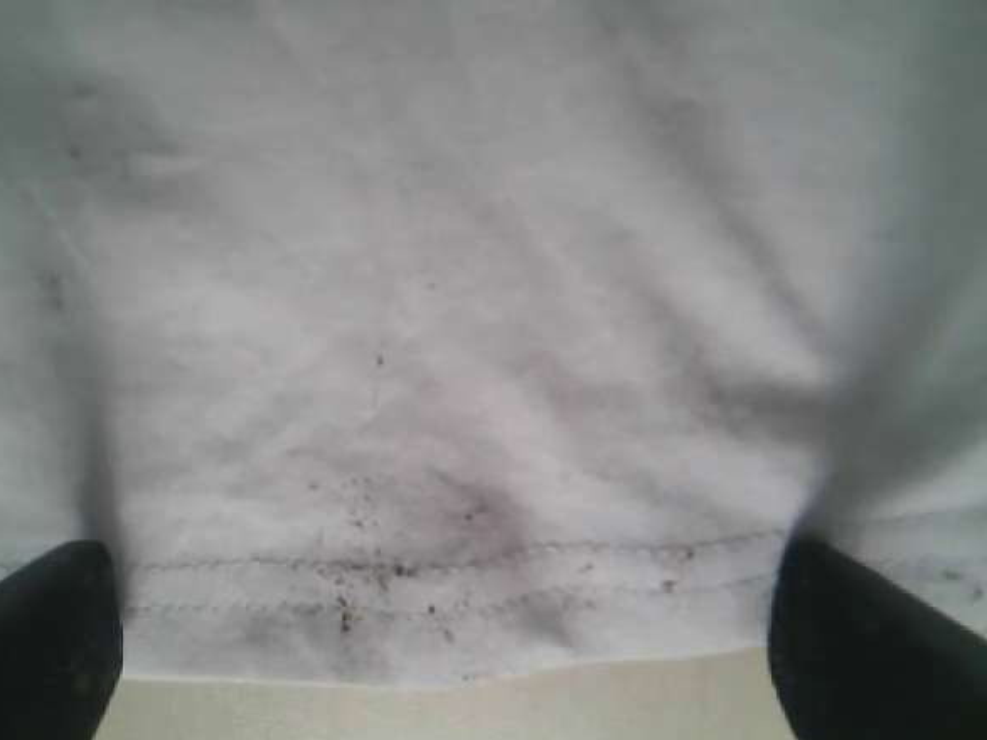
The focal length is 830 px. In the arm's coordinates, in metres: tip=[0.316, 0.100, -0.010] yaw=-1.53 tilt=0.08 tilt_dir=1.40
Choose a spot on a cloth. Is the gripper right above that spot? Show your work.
Cloth: pixel (445, 337)
Where the gripper would land: (441, 589)
Offset right in the picture ≈ 0.000 m
Offset up in the picture ≈ 0.037 m
Picture right, in the arm's axes = (cos(yaw), sin(yaw)) = (cos(-1.53), sin(-1.53)) = (0.041, -0.999)
Picture up, in the arm's axes = (-sin(yaw), cos(yaw)) = (0.999, 0.041)
Move = offset right × picture right + offset up × picture up = 0.000 × (0.041, -0.999) + 0.037 × (0.999, 0.041) = (0.037, 0.002) m
Target = tip + move = (0.316, 0.100) + (0.037, 0.002) = (0.353, 0.102) m
Length of the move = √(0.037² + 0.002²) = 0.037 m
Lined up (within 0.02 m)? 0.037 ≥ 0.02, so no
